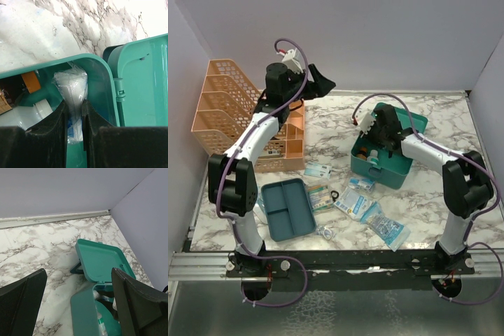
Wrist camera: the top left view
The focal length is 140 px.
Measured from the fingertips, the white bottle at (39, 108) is 5.7 cm away.
